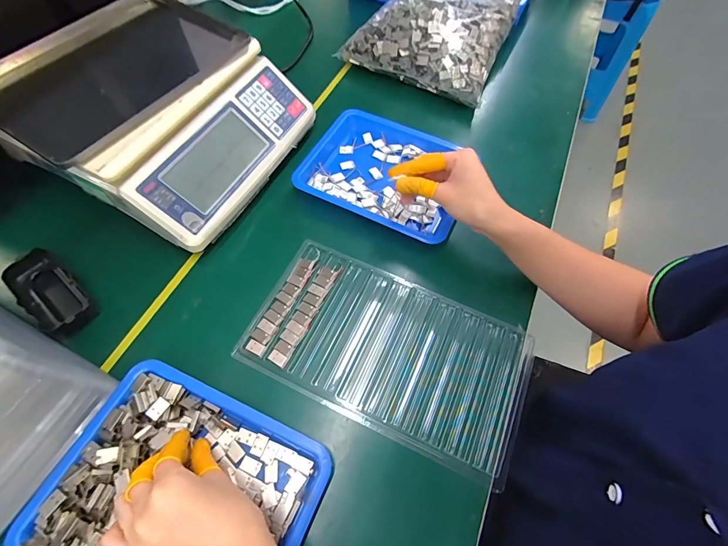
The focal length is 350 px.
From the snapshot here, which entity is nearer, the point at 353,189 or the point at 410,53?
the point at 353,189

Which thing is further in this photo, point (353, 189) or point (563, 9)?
point (563, 9)

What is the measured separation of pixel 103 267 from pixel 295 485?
0.333 metres

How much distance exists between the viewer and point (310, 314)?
0.396 m

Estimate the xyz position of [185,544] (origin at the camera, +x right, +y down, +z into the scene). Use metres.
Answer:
(-0.118, 0.179, 0.233)

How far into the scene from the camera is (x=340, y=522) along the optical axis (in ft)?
1.046

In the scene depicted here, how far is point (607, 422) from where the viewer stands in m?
0.243

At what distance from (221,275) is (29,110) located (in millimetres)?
330

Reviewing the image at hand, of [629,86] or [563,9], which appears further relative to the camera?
[629,86]

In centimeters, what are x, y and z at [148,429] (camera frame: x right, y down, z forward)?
(-20.0, 14.5, 32.8)

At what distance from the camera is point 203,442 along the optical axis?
0.324 meters

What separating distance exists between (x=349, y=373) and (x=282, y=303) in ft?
0.355

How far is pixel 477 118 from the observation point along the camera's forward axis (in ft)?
1.879

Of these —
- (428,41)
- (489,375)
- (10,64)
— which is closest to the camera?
(489,375)

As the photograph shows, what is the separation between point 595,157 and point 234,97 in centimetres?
202.0

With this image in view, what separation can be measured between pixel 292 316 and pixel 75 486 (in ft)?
0.756

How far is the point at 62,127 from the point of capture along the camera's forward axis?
0.486 meters

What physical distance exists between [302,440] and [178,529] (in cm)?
11.2

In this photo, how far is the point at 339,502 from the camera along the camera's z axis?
32.5 centimetres

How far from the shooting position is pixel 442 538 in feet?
1.033

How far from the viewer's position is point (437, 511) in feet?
1.063

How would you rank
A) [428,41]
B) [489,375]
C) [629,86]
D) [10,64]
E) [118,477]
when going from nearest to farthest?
[118,477] < [489,375] < [10,64] < [428,41] < [629,86]

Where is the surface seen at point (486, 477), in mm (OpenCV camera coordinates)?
(113, 187, 325)
